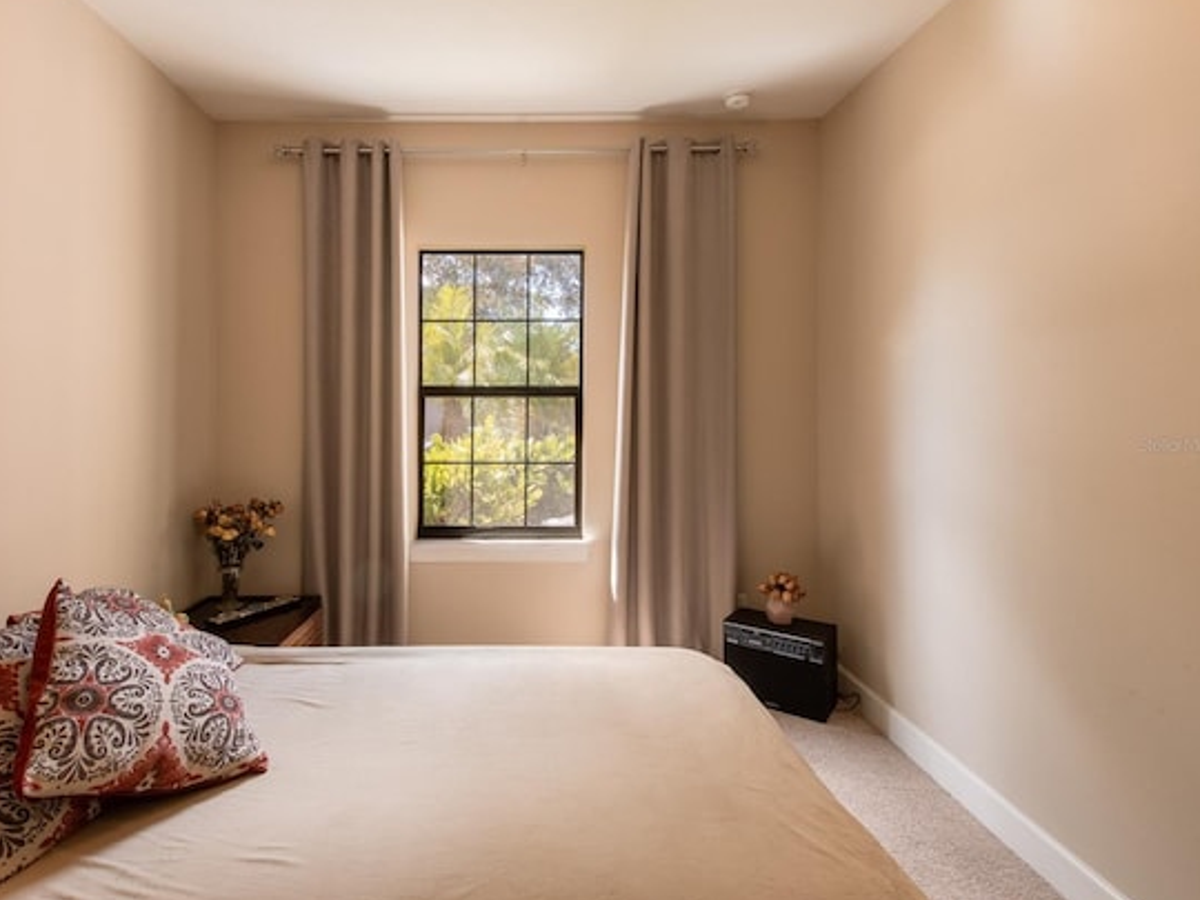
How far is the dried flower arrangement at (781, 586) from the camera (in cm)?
281.1
